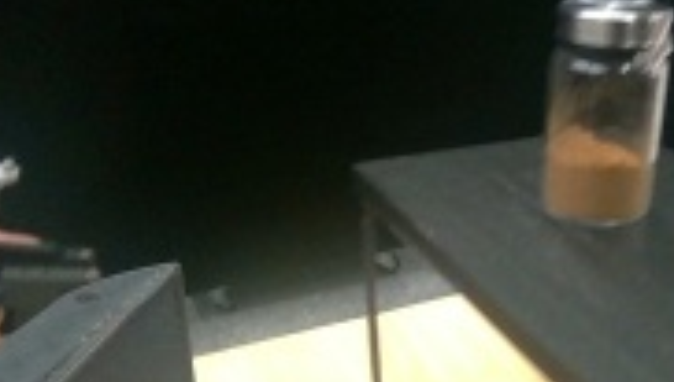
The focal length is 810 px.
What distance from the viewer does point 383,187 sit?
0.44m

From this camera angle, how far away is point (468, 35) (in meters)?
1.17

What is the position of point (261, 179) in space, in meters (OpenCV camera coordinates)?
(-0.096, -0.013, 1.130)

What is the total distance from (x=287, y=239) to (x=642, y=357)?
0.91m

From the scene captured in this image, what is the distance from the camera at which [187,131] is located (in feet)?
3.56

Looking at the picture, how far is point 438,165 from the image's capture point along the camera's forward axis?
1.542 ft

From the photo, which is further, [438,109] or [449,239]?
[438,109]

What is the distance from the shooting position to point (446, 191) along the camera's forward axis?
431mm

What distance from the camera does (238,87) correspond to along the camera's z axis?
109.1 centimetres

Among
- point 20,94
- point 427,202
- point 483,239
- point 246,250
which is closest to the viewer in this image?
point 483,239

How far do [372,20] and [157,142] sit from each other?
12.76 inches

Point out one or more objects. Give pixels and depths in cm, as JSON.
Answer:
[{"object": "steel-lidded jar", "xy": [605, 113], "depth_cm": 36.1}]

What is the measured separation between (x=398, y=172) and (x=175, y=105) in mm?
659

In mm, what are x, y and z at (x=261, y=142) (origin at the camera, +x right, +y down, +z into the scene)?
(-95, -63, 1118)

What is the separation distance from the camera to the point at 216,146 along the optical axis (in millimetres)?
1100

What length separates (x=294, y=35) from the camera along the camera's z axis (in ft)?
3.60

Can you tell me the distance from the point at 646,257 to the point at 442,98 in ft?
2.78

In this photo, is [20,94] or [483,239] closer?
[483,239]
